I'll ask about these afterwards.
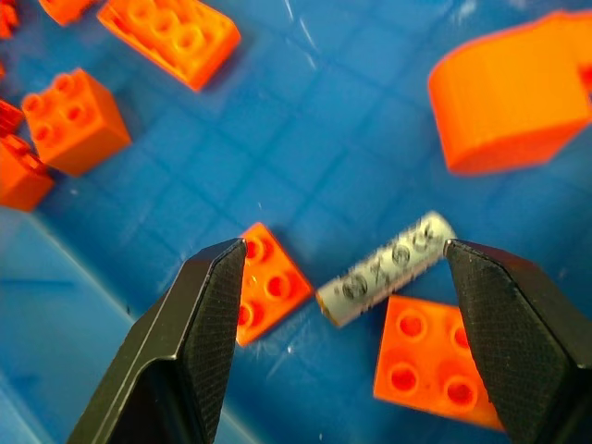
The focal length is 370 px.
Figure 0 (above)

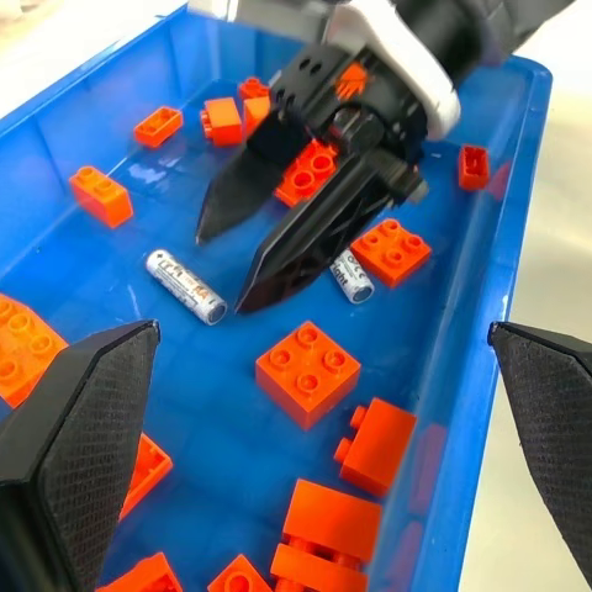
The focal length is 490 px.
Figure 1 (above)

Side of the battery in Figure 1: left.
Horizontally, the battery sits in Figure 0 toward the right.
